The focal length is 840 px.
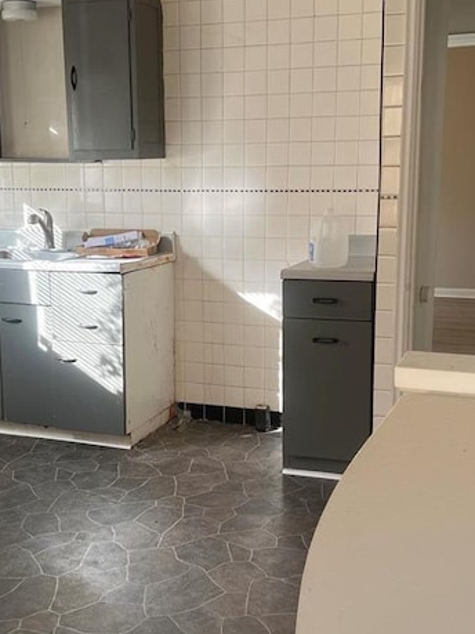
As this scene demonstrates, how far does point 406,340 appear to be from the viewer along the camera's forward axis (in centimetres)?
365

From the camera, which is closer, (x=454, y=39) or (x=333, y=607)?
(x=333, y=607)

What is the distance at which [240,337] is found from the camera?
4417mm

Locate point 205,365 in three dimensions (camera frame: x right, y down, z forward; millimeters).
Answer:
(-176, 260, 4505)

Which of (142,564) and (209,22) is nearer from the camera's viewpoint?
(142,564)

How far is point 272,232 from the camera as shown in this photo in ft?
14.0

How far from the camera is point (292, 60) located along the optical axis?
410 cm

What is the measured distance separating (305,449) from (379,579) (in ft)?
6.45

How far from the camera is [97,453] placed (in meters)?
4.03

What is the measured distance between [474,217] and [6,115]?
535cm

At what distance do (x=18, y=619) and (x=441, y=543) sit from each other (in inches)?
57.8

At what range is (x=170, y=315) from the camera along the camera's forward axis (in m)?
4.47

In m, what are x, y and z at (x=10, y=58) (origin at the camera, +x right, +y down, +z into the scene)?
(-1.24, -1.41, 4.57)

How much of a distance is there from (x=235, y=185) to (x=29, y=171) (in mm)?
1198

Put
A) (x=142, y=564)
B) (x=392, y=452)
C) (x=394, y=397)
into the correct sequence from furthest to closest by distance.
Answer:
(x=394, y=397), (x=142, y=564), (x=392, y=452)

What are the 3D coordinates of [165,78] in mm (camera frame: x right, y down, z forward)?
(-372, -1217, 4298)

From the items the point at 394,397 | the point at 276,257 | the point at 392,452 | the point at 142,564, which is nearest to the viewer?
the point at 392,452

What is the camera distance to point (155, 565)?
9.65 ft

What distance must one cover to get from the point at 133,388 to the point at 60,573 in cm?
130

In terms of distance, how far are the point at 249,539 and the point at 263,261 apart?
5.29 ft

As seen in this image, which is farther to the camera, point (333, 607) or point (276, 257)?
point (276, 257)

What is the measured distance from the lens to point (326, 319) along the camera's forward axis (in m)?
3.62

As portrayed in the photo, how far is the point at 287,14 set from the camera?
4.06 metres
